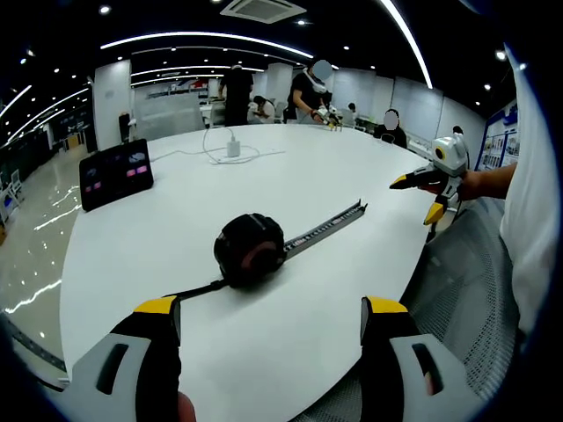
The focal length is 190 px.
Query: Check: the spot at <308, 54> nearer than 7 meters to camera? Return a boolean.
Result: True
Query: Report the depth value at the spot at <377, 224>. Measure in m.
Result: Around 0.37 meters
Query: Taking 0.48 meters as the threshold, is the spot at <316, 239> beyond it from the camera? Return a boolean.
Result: False
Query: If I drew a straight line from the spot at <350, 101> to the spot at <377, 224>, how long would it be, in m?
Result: Around 6.74 meters
